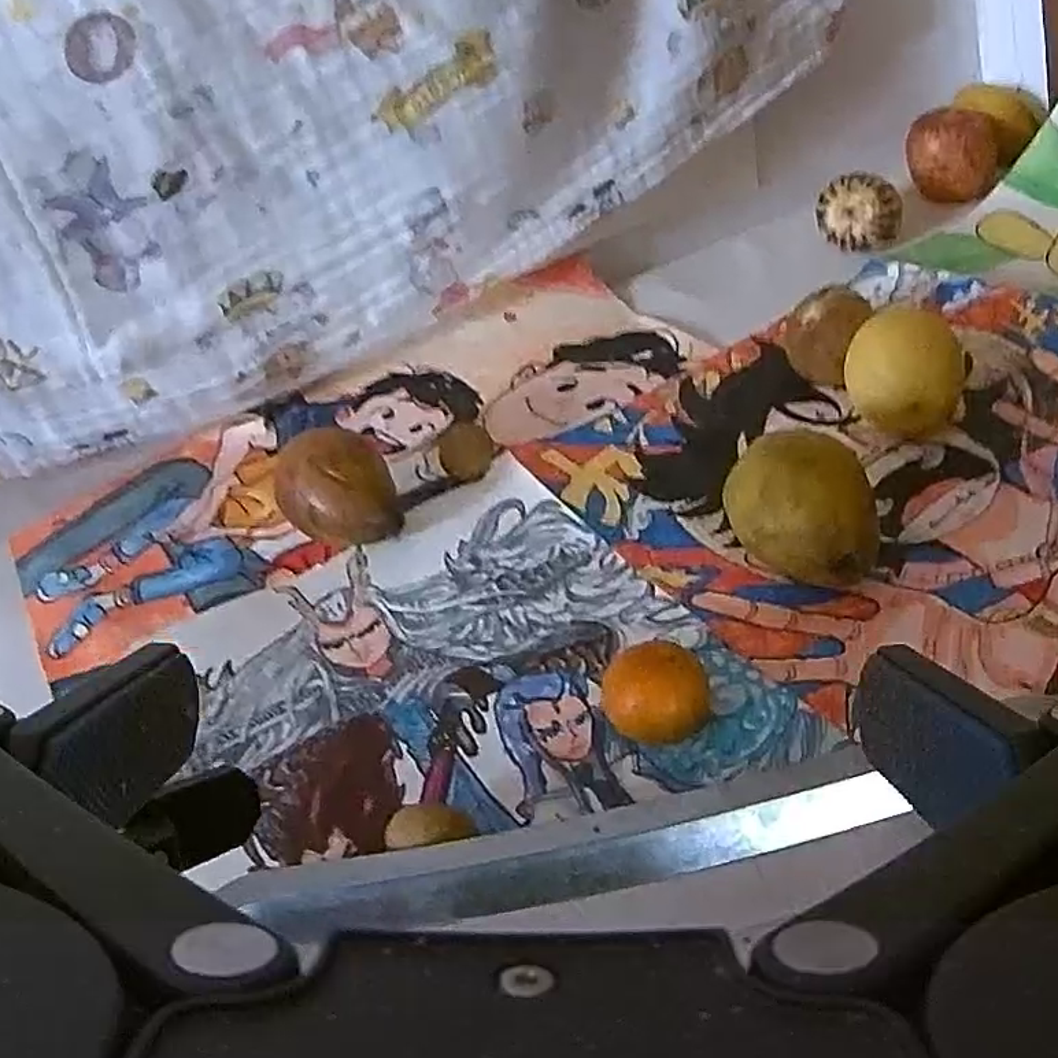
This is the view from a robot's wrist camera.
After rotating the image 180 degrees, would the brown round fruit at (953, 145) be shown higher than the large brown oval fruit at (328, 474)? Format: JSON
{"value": "no"}
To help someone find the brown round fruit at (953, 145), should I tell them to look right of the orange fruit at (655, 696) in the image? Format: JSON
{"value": "yes"}
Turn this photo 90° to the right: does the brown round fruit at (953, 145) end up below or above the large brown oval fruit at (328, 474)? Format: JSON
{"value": "below"}
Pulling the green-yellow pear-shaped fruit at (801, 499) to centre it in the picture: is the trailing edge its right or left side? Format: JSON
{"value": "right"}
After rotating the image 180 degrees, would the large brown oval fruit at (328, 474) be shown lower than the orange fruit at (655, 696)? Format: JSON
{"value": "yes"}
